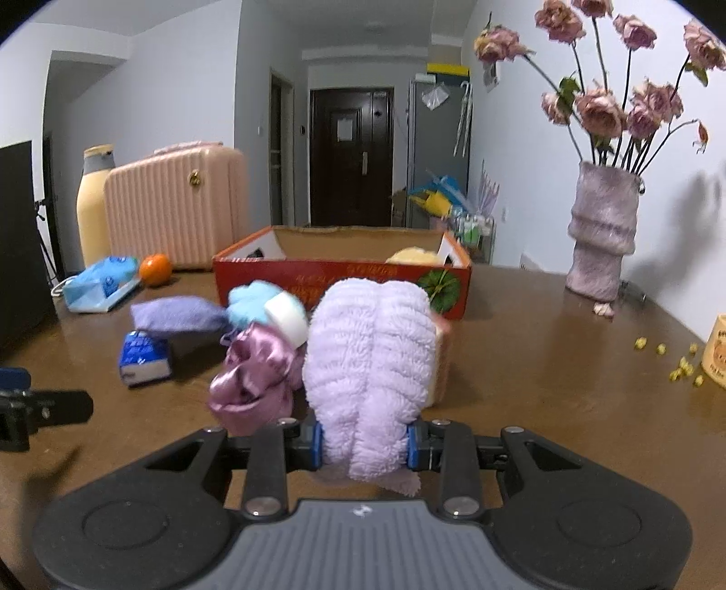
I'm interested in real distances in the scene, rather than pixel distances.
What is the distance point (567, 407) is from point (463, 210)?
88.94 inches

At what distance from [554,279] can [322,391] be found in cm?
63.9

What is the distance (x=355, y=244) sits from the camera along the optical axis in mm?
610

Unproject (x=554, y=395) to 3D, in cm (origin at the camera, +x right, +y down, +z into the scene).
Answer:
(17.9, 6.4, 27.7)

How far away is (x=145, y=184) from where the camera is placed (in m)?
0.508

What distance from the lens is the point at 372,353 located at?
0.119 meters

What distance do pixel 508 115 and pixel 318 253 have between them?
1.682 m

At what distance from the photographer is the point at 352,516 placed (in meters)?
0.054

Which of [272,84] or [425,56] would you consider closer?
[272,84]

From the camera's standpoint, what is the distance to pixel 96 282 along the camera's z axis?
408 millimetres

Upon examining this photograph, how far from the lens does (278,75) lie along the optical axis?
115.82 inches

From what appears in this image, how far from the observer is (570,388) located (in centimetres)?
28.7

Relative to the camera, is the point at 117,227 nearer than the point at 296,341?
No

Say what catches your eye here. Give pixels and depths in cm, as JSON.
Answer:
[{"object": "fluffy lilac headband", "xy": [370, 359], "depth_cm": 11.8}]

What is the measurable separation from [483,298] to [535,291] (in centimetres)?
12.5

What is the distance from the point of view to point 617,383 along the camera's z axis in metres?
0.287

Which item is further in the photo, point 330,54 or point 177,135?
point 330,54

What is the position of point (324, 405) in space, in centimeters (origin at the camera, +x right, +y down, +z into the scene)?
(-1.4, 2.6, 11.3)
